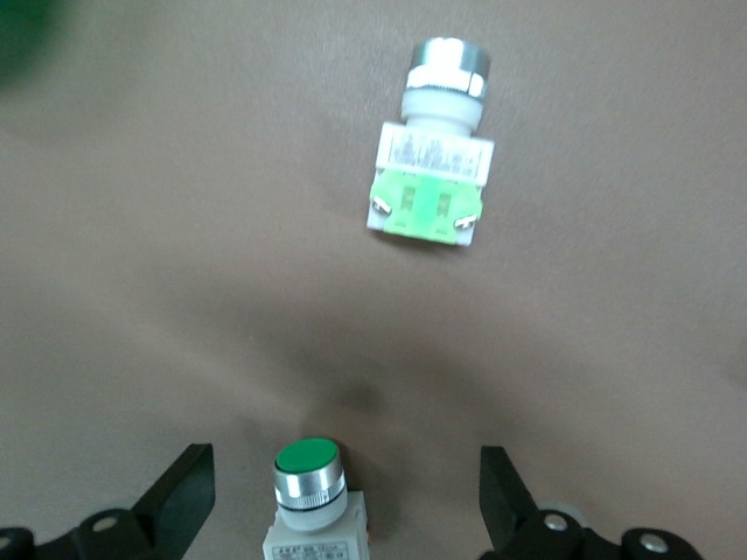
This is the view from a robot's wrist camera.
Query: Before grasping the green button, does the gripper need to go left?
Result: Yes.
